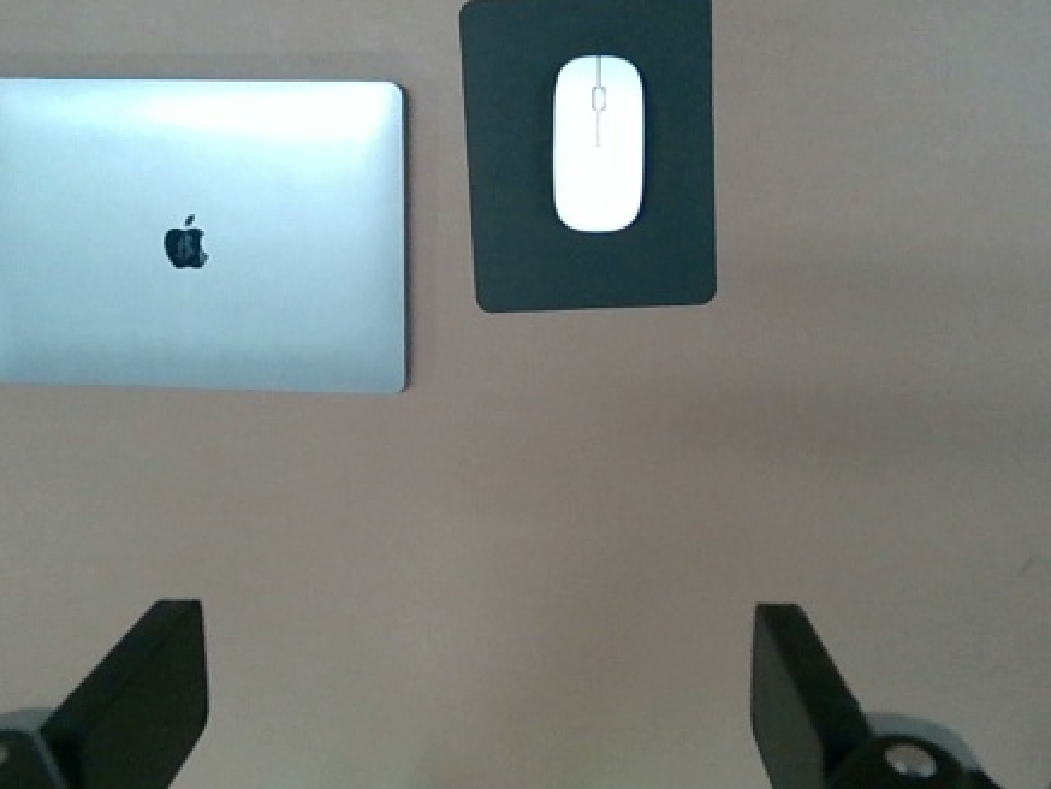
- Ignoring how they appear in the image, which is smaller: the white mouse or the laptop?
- The white mouse
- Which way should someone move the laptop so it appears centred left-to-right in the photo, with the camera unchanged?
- Right
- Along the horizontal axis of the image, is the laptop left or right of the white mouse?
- Left
